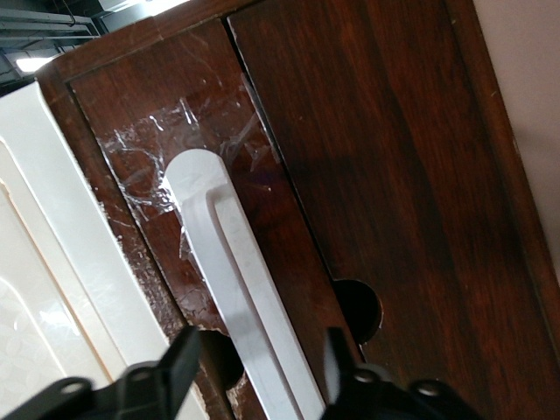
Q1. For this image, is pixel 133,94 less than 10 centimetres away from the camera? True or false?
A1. false

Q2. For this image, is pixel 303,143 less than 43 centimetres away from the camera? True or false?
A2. true

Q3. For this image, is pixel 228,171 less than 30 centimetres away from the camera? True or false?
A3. true

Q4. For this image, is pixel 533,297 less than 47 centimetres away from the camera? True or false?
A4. true

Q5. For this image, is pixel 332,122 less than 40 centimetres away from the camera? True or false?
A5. true

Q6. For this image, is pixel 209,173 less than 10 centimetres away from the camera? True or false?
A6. false

